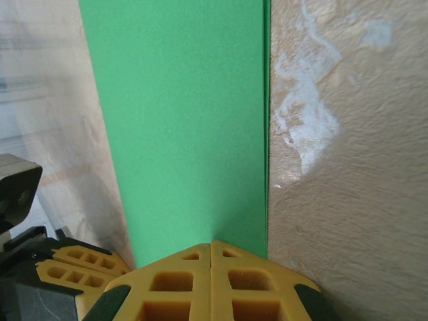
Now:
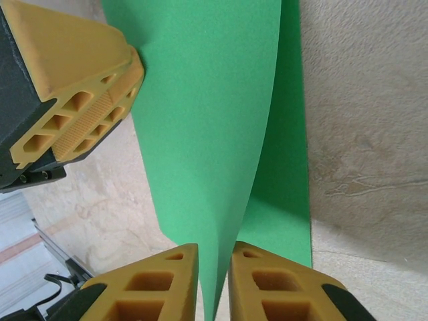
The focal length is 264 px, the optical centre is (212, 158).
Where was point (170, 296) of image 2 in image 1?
on the gripper
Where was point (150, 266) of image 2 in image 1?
on the gripper
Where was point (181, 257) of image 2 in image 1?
on the gripper
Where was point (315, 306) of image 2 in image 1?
on the gripper
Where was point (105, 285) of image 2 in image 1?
on the gripper
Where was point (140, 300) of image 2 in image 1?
on the gripper
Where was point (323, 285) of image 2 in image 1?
on the gripper
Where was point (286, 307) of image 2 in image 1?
on the gripper
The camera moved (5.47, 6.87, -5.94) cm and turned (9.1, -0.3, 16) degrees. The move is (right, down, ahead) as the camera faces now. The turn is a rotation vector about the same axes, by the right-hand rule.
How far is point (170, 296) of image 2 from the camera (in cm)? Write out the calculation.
Match in image 1: it moves with the camera, so can't triangulate
Depth ≈ 5.9 cm
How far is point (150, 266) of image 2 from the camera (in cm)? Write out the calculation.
Match in image 1: it moves with the camera, so can't triangulate
Depth ≈ 7.3 cm
